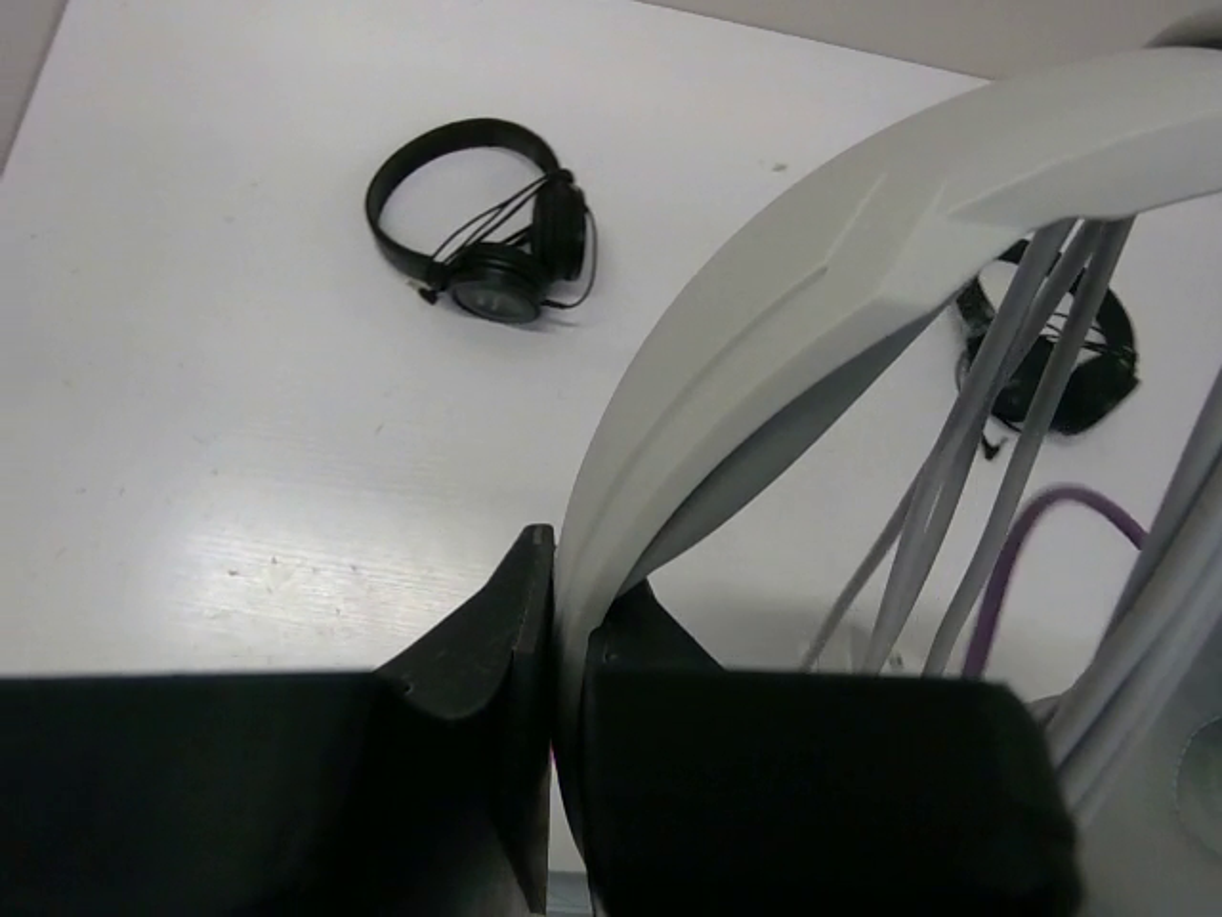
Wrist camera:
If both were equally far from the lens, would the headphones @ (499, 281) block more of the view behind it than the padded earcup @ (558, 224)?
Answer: yes
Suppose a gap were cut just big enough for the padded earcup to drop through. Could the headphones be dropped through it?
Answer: no
